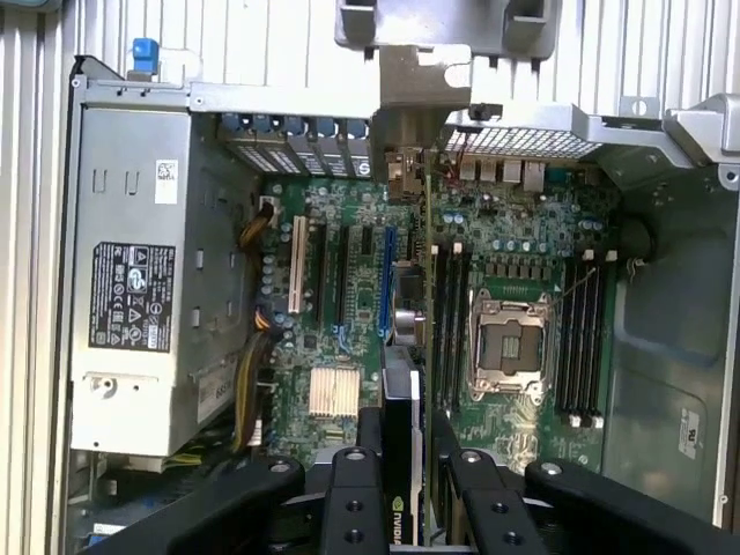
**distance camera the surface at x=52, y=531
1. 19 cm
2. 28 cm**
2

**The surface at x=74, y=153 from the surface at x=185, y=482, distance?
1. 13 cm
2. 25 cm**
2

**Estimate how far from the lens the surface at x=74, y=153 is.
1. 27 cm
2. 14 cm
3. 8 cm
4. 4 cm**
1

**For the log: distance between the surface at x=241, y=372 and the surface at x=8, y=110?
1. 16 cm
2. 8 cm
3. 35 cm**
3

